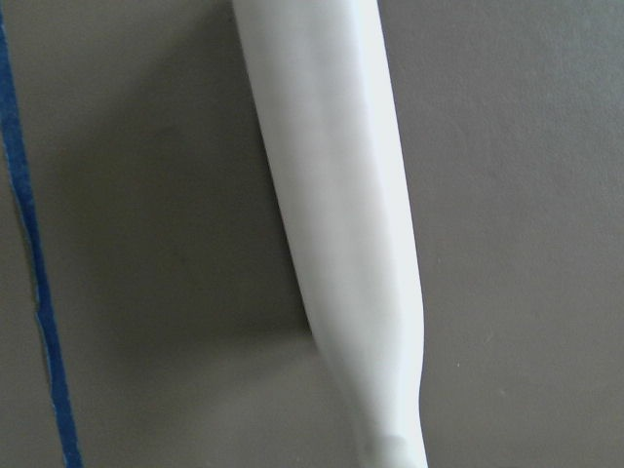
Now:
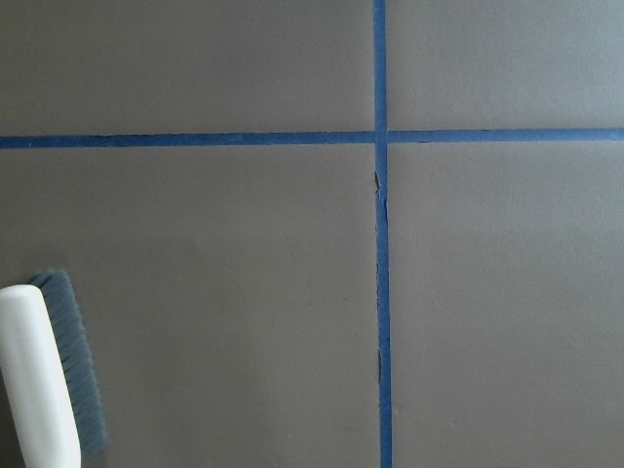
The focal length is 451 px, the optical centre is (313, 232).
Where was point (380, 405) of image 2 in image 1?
out of view
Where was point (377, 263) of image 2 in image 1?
out of view
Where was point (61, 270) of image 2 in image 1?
out of view
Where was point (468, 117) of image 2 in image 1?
out of view
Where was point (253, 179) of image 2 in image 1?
out of view
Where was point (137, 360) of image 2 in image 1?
[475, 153]
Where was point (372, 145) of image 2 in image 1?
out of view
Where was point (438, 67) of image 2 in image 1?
out of view
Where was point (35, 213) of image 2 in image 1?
out of view
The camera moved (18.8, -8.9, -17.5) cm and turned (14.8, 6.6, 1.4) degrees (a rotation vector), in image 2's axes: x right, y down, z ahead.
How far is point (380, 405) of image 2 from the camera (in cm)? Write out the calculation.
Match in image 1: out of view, so can't triangulate
Depth ~ 37.7 cm
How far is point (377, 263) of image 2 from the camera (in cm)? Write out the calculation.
Match in image 1: out of view, so can't triangulate
Depth ~ 37.6 cm
